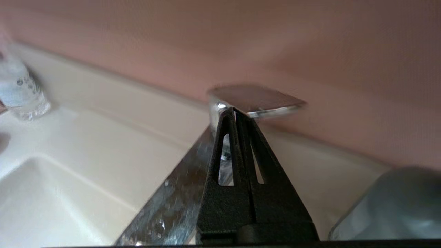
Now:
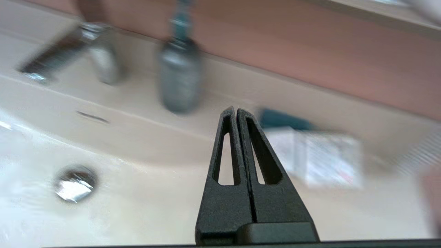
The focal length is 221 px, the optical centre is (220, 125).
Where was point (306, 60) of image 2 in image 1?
out of view
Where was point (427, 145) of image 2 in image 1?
out of view
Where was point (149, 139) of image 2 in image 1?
out of view
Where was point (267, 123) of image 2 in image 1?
out of view
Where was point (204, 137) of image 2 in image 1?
out of view
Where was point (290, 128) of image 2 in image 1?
out of view
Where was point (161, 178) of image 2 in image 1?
out of view
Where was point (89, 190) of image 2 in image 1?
out of view
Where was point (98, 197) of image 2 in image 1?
out of view
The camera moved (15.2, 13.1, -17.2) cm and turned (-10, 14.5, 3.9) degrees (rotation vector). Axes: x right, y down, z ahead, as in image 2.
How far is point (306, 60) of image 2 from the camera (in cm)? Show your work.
In image 1: out of view, so can't triangulate
Estimated depth ~ 34.9 cm
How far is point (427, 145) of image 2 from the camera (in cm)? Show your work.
In image 1: out of view, so can't triangulate
Estimated depth ~ 38.8 cm
